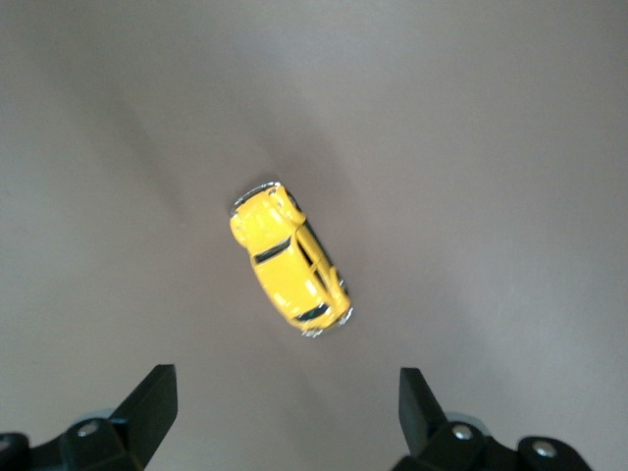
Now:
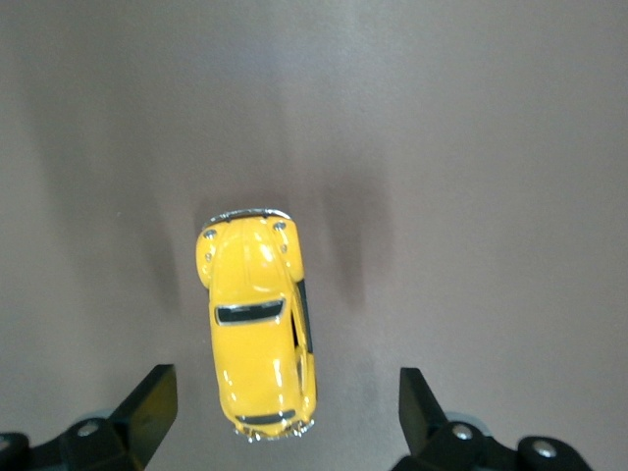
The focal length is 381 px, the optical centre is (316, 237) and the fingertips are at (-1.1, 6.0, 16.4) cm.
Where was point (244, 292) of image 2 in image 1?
[266, 241]
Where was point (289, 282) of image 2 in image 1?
[291, 225]
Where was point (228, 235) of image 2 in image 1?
[245, 210]
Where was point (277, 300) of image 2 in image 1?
[286, 239]
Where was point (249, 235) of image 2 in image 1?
[258, 205]
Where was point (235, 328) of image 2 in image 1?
[266, 263]
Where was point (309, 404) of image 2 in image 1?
[341, 299]
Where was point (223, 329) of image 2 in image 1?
[260, 267]
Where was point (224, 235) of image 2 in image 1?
[243, 211]
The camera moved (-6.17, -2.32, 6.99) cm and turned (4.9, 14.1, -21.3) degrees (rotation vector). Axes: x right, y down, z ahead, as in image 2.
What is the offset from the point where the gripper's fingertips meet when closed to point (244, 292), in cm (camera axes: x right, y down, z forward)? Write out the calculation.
Same point in image 1: (266, 241)
Lens distortion: small
Corrected for the turn = (266, 241) rotated by (-4.9, -14.1, 21.3) degrees = (163, 237)
Disparity in x = 163 − 244 = -81 px
Pixels from centre = 163 − 316 = -153 px
Depth = (focal length × move right − pixels from centre × move ahead) / disparity = (381 × (-6.17) − (-153) × 6.99) / (-81) = (-2350.77 − (-1069.47)) / (-81) = -1281.3 / (-81) = 15.8 cm
Right of the camera = (x − centre x) × depth / focal length = (244 − 316) × 15.8 / 381 = -3.0 cm
Down from the camera = (y − centre y) × depth / focal length = (292 − 237) × 15.8 / 381 = 2.3 cm
Offset = (right, down, depth) − fingertips = (-3.0, 2.3, 15.8) − (-1.1, 6.0, 16.4) = (-1.9, -3.7, -0.6) cm
Between the fingers? no
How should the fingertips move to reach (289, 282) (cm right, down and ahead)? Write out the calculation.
Same point in image 1: (291, 225)
Lens distortion: small
Corrected for the turn = (291, 225) rotated by (-4.9, -14.1, 21.3) degrees = (196, 231)
Disparity in x = 196 − 289 = -93 px
Pixels from centre = 196 − 316 = -120 px
Depth = (focal length × move right − pixels from centre × move ahead) / disparity = (381 × (-6.17) − (-120) × 6.99) / (-93) = (-2350.77 − (-838.8)) / (-93) = -1511.97 / (-93) = 16.3 cm
Right of the camera = (x − centre x) × depth / focal length = (289 − 316) × 16.3 / 381 = -1.2 cm
Down from the camera = (y − centre y) × depth / focal length = (282 − 237) × 16.3 / 381 = 1.9 cm
Offset = (right, down, depth) − fingertips = (-1.2, 1.9, 16.3) − (-1.1, 6.0, 16.4) = (-0.1, -4.1, -0.1) cm
Between the fingers? no
